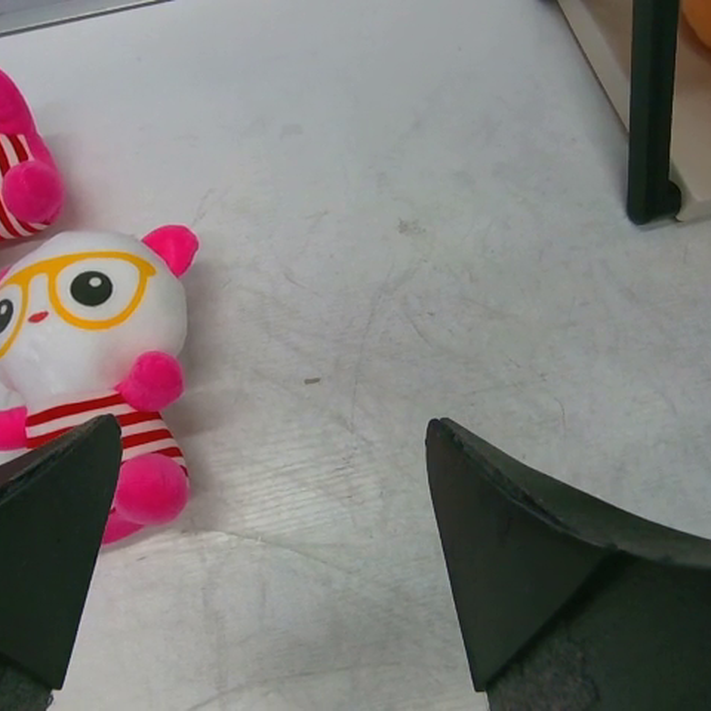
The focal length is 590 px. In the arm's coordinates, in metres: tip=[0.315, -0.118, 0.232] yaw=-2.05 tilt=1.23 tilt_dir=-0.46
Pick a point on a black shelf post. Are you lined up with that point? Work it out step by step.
Black shelf post: at (655, 199)
Where the gripper would land if lowered straight down: (309, 511)
Offset right in the image ≈ 0.227 m
Offset up in the image ≈ 0.197 m
Image right, in the arm's axes = (cos(yaw), sin(yaw)) = (cos(-2.05), sin(-2.05)) = (-0.461, -0.887)
Image up, in the arm's axes = (-sin(yaw), cos(yaw)) = (0.887, -0.461)
Move = offset right × image right + offset up × image up = 0.227 × (-0.461, -0.887) + 0.197 × (0.887, -0.461) = (0.070, -0.292) m
Target = tip + move = (0.315, -0.118) + (0.070, -0.292) = (0.385, -0.410) m
Length of the move = √(0.070² + (-0.292)²) = 0.300 m
Lined up (within 0.02 m)? 0.300 ≥ 0.02, so no
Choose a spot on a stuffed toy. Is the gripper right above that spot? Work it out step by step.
Stuffed toy: at (85, 332)
Where the gripper would land if lowered straight down: (309, 511)
Offset right in the image ≈ -0.115 m
Offset up in the image ≈ 0.083 m
Image right, in the arm's axes = (cos(yaw), sin(yaw)) = (cos(-2.05), sin(-2.05)) = (-0.461, -0.887)
Image up, in the arm's axes = (-sin(yaw), cos(yaw)) = (0.887, -0.461)
Move = offset right × image right + offset up × image up = -0.115 × (-0.461, -0.887) + 0.083 × (0.887, -0.461) = (0.127, 0.064) m
Target = tip + move = (0.315, -0.118) + (0.127, 0.064) = (0.442, -0.054) m
Length of the move = √(0.127² + 0.064²) = 0.142 m
Lined up (within 0.02 m)? 0.142 ≥ 0.02, so no
